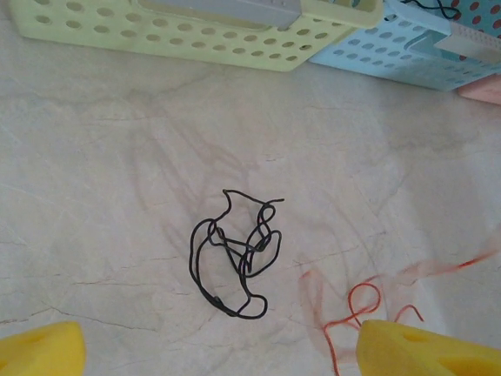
Prompt: Along the approach direction, how far is the yellow-green basket seen at (146, 26) past the fingertips (cm)?
Response: 14.8

Prompt: What direction, left or right, puts the gripper in line with the blue basket seen at (395, 51)?
Response: right

Prompt: What about the pink basket seen at (486, 89), within 24 centimeters of the jaw tips?
Response: no

Prompt: Where is the blue basket seen at (395, 51) vertically relative to where my hand is pointing, in the wrist camera image (cm)? Use signs: + is up.
Response: 6.8

Prompt: What advance is still needed to bring the fingertips level with the blue basket seen at (395, 51) (cm)?
Response: 22.5

Prompt: What two moves in the plane normal to the approach direction would put the TCP in line with the yellow-green basket seen at (146, 26) (cm)? Count right and up as positive.
Response: [-4.0, 8.1]

